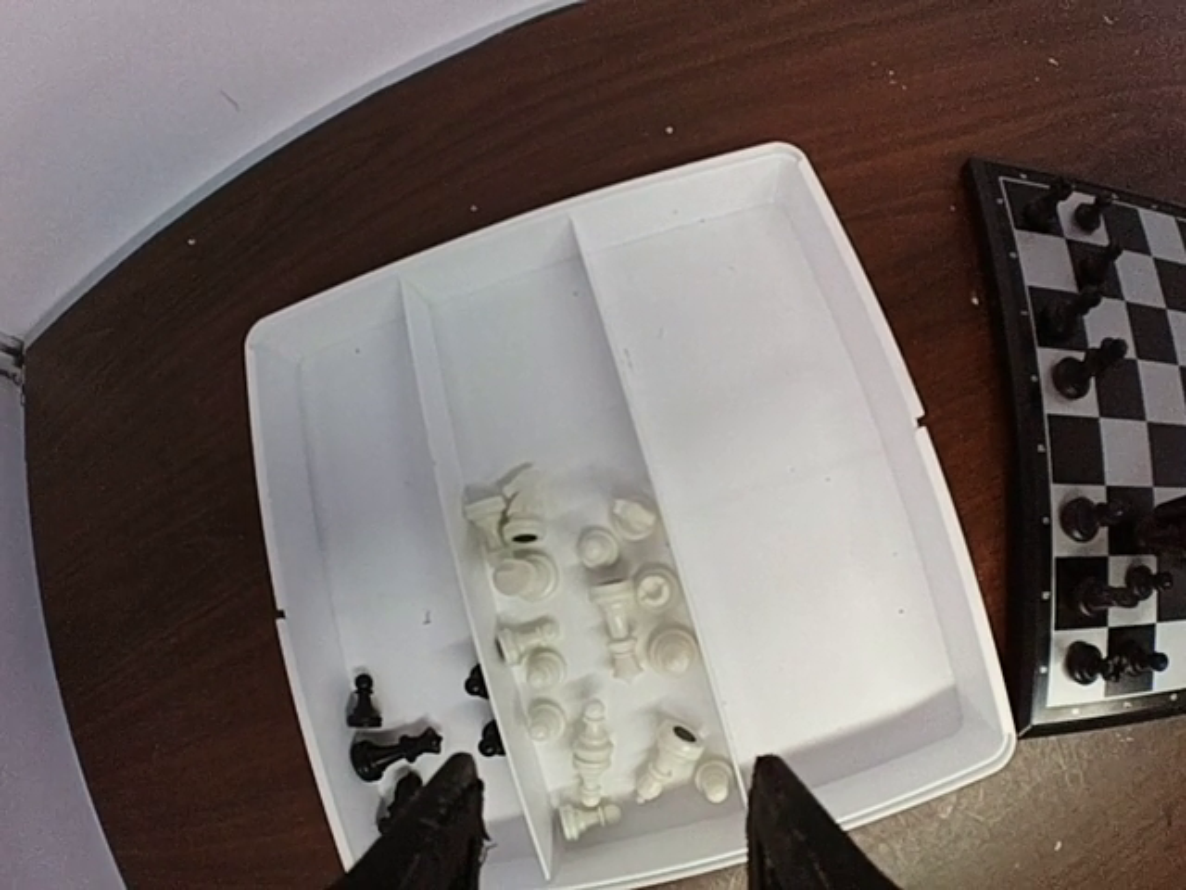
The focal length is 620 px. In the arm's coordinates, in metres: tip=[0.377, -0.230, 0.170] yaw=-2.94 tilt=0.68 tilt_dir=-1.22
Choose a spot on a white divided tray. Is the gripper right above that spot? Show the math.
White divided tray: at (669, 338)
Where the gripper would land: (661, 687)
Error right in the picture: about 0.005 m
Error up in the picture: about 0.148 m
Picture right, in the arm's axes = (cos(yaw), sin(yaw)) = (cos(-2.94), sin(-2.94)) = (-0.980, -0.200)
Picture up, in the arm's axes = (-sin(yaw), cos(yaw)) = (0.200, -0.980)
Move = error right * picture right + error up * picture up = 0.005 * (-0.980, -0.200) + 0.148 * (0.200, -0.980) = (0.025, -0.146) m
Target = tip + move = (0.377, -0.230) + (0.025, -0.146) = (0.402, -0.376) m
Distance to move = sqrt(0.025^2 + (-0.146)^2) = 0.148 m
Lined up (within 0.02 m)? 0.148 >= 0.02, so no
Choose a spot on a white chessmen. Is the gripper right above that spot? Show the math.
White chessmen: at (677, 746)
Where the gripper would land: (661, 687)
Error right in the picture: about 0.008 m
Error up in the picture: about -0.022 m
Picture right, in the arm's axes = (cos(yaw), sin(yaw)) = (cos(-2.94), sin(-2.94)) = (-0.980, -0.200)
Picture up, in the arm's axes = (-sin(yaw), cos(yaw)) = (0.200, -0.980)
Move = error right * picture right + error up * picture up = 0.008 * (-0.980, -0.200) + (-0.022) * (0.200, -0.980) = (-0.012, 0.020) m
Target = tip + move = (0.377, -0.230) + (-0.012, 0.020) = (0.365, -0.210) m
Distance to move = sqrt((-0.012)^2 + 0.020^2) = 0.023 m
Lined up (within 0.02 m)? 0.023 >= 0.02, so no
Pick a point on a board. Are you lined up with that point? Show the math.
Board: at (1114, 444)
Where the gripper would land: (661, 687)
Error right in the picture: about 0.214 m
Error up in the picture: about 0.093 m
Picture right, in the arm's axes = (cos(yaw), sin(yaw)) = (cos(-2.94), sin(-2.94)) = (-0.980, -0.200)
Picture up, in the arm's axes = (-sin(yaw), cos(yaw)) = (0.200, -0.980)
Move = error right * picture right + error up * picture up = 0.214 * (-0.980, -0.200) + 0.093 * (0.200, -0.980) = (-0.191, -0.134) m
Target = tip + move = (0.377, -0.230) + (-0.191, -0.134) = (0.186, -0.364) m
Distance to move = sqrt((-0.191)^2 + (-0.134)^2) = 0.233 m
Lined up (within 0.02 m)? 0.233 >= 0.02, so no
